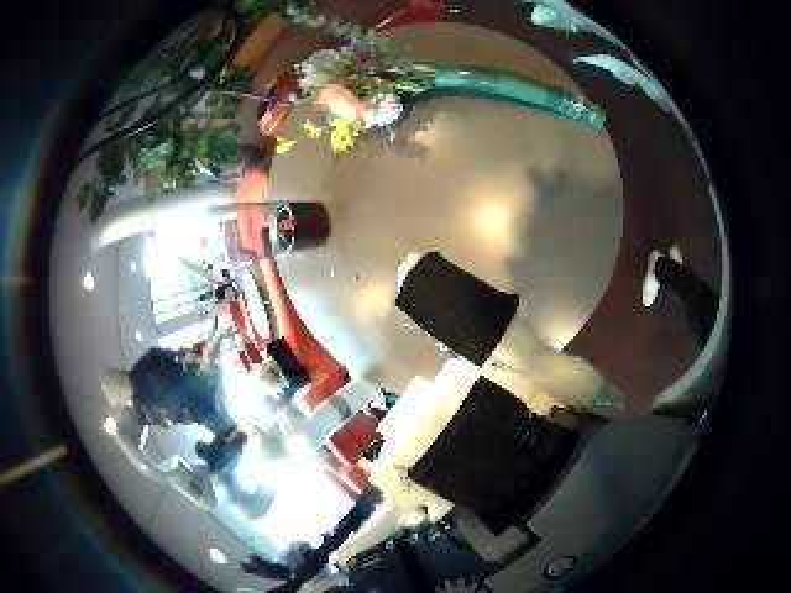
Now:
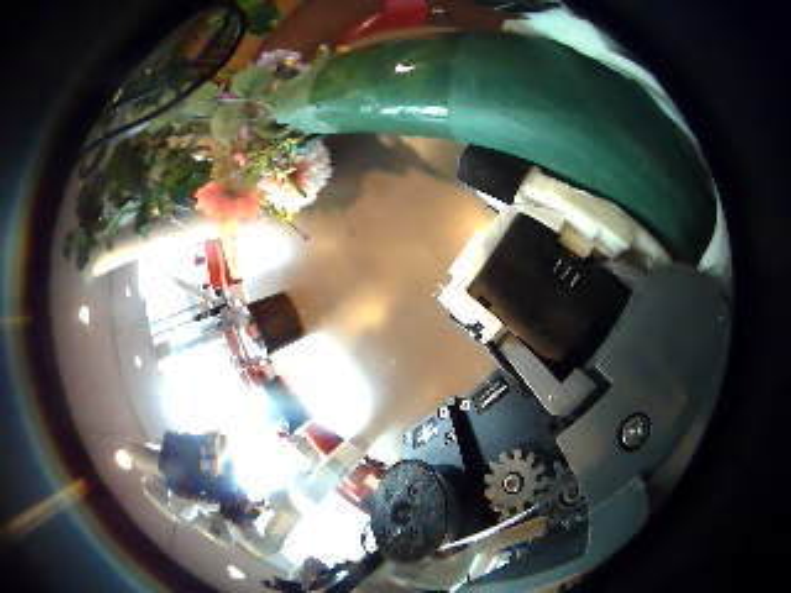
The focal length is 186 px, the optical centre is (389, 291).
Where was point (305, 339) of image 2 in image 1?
[332, 240]
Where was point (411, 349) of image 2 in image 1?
[439, 200]
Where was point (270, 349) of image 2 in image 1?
[300, 240]
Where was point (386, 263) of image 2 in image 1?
[422, 140]
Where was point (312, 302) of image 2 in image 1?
[349, 195]
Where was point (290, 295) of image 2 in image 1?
[325, 200]
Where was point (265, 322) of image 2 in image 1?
[301, 213]
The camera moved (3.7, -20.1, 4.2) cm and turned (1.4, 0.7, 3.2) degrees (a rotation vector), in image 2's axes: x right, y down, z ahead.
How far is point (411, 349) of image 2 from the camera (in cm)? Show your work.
Same point in image 1: (439, 200)
Lens distortion: too large to triangulate
Depth by eye ≈ 21.7 cm
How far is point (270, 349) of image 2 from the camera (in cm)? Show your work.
Same point in image 1: (300, 240)
Lens distortion: too large to triangulate
Depth by eye ≈ 32.0 cm
